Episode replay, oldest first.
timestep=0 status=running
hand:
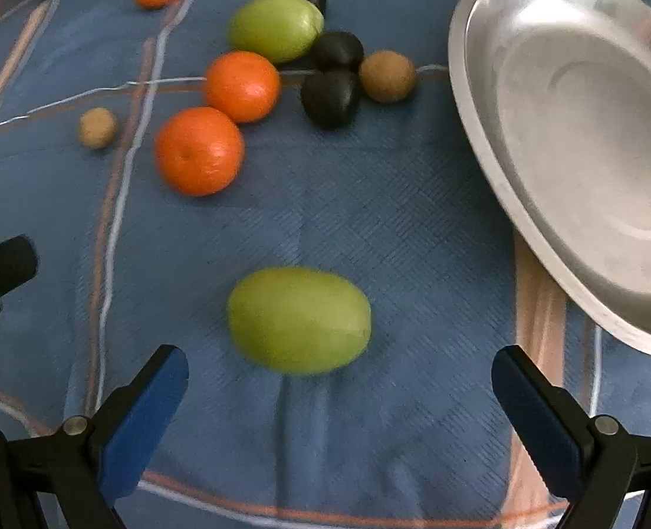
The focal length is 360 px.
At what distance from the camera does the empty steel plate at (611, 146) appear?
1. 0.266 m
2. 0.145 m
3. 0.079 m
2
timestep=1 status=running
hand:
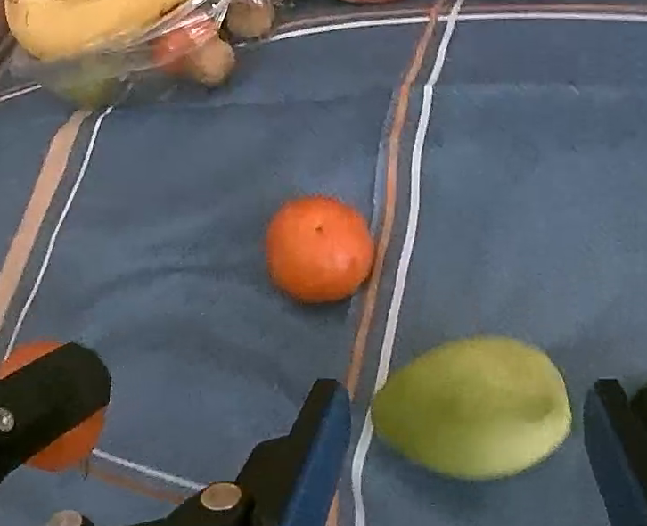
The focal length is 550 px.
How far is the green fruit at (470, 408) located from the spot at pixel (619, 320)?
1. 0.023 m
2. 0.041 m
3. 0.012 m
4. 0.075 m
4
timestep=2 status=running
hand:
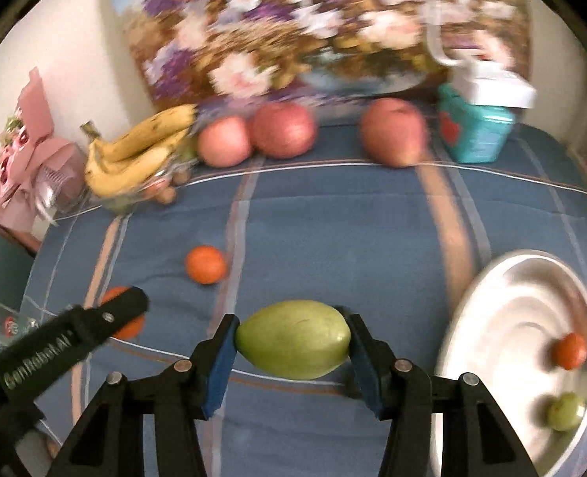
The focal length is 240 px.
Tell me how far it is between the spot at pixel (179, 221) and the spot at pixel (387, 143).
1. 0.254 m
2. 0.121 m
1
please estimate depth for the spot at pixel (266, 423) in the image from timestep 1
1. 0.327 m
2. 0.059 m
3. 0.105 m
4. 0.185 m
4
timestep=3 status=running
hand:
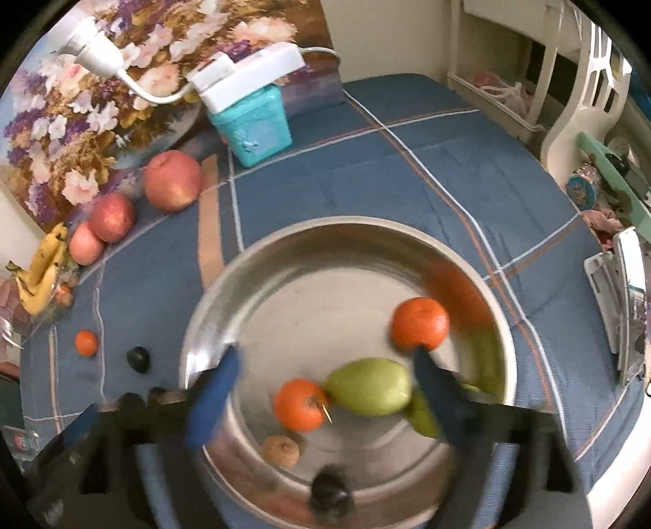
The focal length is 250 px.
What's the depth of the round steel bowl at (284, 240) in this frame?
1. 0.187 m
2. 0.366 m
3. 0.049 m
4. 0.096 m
1
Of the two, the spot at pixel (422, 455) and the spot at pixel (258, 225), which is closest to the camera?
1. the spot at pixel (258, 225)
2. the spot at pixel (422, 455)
2
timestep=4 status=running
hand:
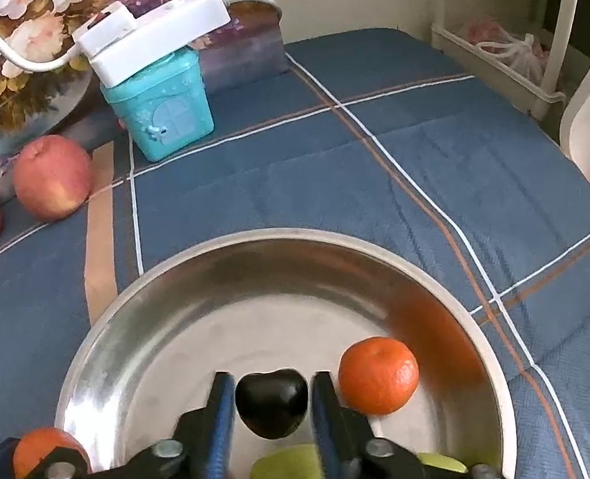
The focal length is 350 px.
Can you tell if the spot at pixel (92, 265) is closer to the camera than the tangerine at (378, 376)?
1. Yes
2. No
2
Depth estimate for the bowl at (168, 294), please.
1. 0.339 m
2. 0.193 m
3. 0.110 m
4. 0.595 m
2
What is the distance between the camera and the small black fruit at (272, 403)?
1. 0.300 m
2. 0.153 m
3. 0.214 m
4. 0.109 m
4
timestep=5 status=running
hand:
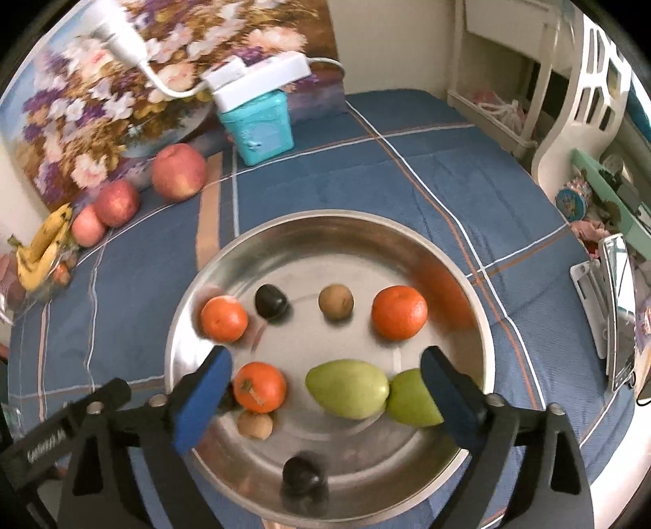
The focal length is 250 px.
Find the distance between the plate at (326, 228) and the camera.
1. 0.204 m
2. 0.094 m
1
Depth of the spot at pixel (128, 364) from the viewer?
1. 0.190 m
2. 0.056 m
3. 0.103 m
1
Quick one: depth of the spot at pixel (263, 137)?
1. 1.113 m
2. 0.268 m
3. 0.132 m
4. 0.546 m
2
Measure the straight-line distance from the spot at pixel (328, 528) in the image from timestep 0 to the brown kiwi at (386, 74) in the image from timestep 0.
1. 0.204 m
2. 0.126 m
1
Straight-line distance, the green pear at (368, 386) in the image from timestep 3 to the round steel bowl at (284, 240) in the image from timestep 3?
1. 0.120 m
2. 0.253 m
1
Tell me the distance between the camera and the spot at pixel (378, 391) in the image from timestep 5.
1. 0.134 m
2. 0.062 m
1
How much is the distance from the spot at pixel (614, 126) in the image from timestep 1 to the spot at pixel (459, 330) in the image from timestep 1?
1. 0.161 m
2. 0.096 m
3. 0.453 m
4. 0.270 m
2
